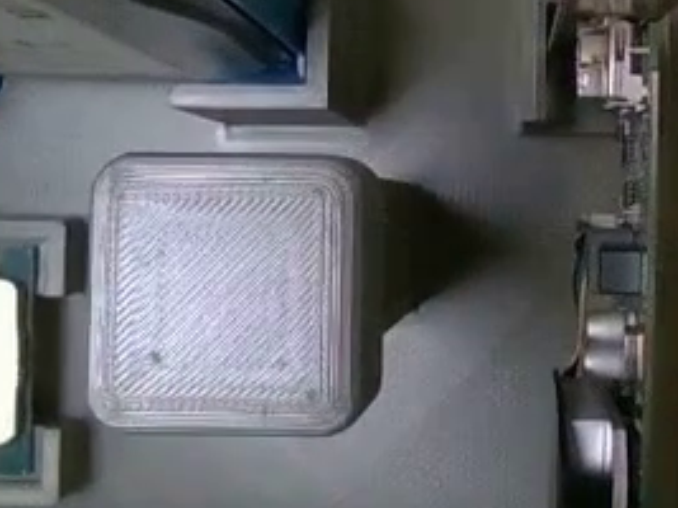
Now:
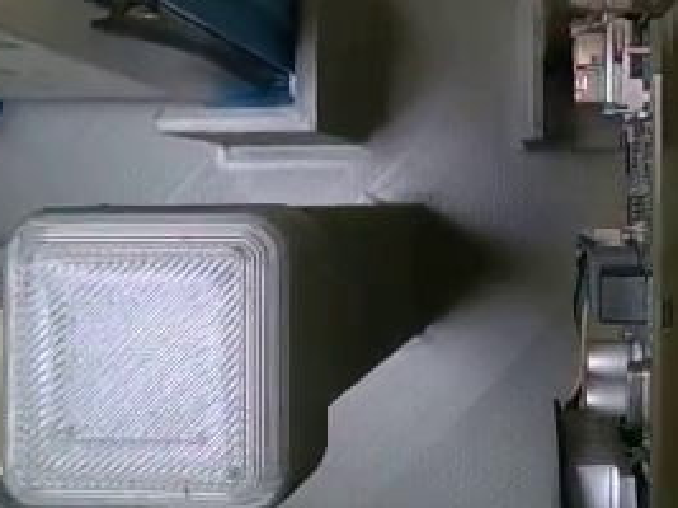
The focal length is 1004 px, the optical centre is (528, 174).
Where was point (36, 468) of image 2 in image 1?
[124, 391]
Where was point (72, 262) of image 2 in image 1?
[161, 200]
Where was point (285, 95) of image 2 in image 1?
[292, 75]
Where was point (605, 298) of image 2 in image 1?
[604, 271]
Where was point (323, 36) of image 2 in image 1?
[335, 19]
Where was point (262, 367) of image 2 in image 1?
[336, 300]
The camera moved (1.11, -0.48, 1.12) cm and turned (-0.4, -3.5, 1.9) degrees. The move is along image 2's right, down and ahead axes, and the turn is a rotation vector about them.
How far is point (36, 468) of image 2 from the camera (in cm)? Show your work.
Match in image 1: (124, 391)
Lens distortion: small
Without the rotation = (124, 391) rotated by (0.4, 3.5, -1.9) degrees = (201, 391)
Shift in x = 201 - 36 = 165 px
Pixels from centre = 201 - 528 = -327 px
Depth = (focal length × move right - pixels from centre × move ahead) / shift = (1004 × 1.11 - (-327) × 1.12) / 165 = (1114.44 - (-366.24)) / 165 = 1480.68 / 165 = 9.0 cm
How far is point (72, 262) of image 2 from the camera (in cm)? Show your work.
Match in image 1: (161, 200)
Lens distortion: small
Without the rotation = (161, 200) rotated by (0.4, 3.5, -1.9) degrees = (230, 203)
Shift in x = 230 - 72 = 158 px
Pixels from centre = 230 - 528 = -298 px
Depth = (focal length × move right - pixels from centre × move ahead) / shift = (1004 × 1.11 - (-298) × 1.12) / 158 = (1114.44 - (-333.76)) / 158 = 1448.2 / 158 = 9.2 cm
